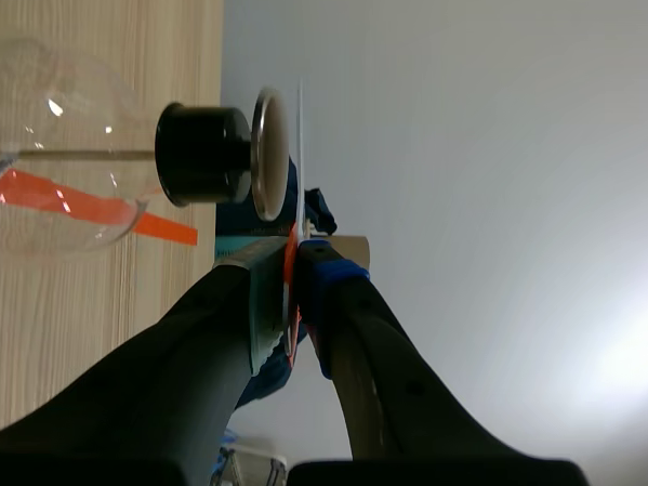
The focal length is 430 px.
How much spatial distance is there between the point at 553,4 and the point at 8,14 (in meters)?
0.923

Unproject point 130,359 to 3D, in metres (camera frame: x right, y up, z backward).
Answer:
(-0.031, -0.019, -0.069)

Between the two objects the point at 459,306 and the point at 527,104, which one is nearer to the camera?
the point at 527,104

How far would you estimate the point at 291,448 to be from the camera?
200.9 centimetres

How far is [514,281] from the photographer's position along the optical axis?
125.6 centimetres

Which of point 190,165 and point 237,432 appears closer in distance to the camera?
point 190,165

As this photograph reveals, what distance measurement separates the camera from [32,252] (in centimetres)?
24.3

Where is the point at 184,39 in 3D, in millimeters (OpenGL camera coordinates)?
(-148, 216, -449)

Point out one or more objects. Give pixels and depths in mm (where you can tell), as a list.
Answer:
- metal cap (268, 153): 153 mm
- disc (301, 148)

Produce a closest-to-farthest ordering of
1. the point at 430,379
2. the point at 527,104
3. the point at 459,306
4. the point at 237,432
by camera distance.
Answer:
the point at 430,379
the point at 527,104
the point at 459,306
the point at 237,432

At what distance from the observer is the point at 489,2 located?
32.27 inches

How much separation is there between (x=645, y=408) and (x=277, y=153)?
2.062 metres

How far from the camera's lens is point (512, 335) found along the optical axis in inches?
55.39

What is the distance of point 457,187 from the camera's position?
42.18 inches

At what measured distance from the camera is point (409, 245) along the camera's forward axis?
1.198m

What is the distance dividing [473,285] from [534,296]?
20.1 centimetres

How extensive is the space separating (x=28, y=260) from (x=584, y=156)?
1.119 meters

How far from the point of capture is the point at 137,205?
359mm
